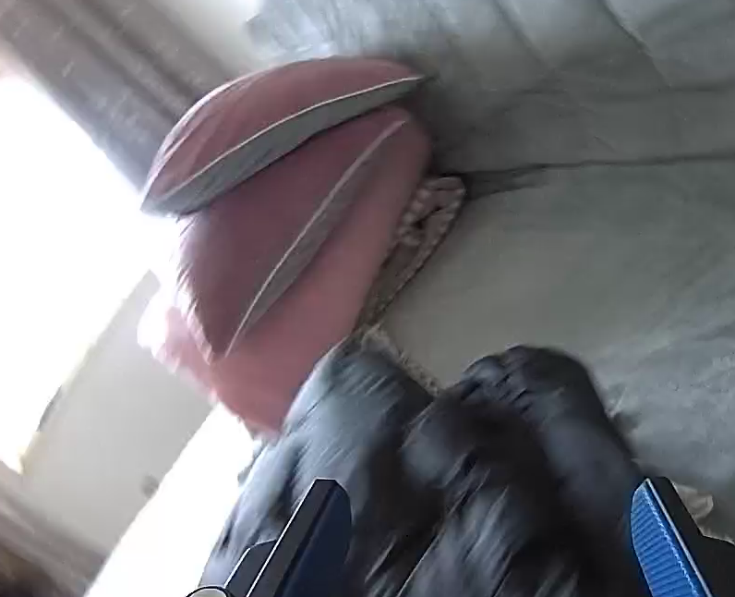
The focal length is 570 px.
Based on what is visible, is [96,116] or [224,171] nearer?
[224,171]

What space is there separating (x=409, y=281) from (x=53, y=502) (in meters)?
2.336

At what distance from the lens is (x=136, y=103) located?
229.3 centimetres

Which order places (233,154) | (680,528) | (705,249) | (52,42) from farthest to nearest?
(52,42) > (233,154) > (705,249) > (680,528)

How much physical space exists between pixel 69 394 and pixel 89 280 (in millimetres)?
523

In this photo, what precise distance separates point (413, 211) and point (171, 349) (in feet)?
1.631

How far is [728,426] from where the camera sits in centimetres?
29.4

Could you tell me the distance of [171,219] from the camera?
88.7 cm

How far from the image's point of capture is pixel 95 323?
2482 millimetres

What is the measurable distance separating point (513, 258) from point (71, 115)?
2.269 metres

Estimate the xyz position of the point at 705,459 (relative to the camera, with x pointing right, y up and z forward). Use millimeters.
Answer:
(202, -97, 291)

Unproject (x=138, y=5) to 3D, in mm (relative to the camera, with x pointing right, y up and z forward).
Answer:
(-1095, 1300, 2183)

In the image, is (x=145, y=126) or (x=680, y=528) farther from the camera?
(x=145, y=126)

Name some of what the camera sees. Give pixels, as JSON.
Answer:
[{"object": "window", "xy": [2, 257]}]

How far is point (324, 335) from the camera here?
90.5 centimetres

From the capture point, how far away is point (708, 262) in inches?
16.13

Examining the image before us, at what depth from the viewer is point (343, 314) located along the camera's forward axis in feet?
2.995

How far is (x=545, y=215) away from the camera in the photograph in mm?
736
